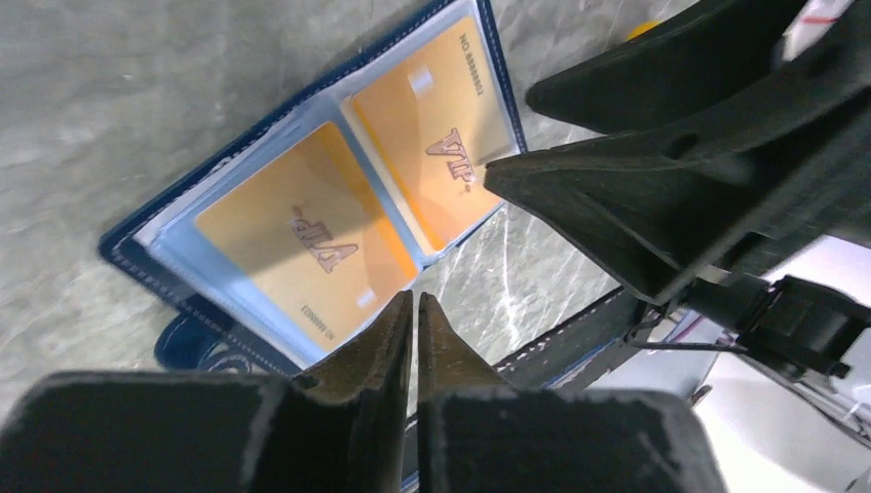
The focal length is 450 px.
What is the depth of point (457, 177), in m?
0.192
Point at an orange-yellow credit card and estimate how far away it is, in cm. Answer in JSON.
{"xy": [300, 228], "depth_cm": 15.8}
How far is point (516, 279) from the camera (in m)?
0.279
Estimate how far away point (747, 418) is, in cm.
94.1
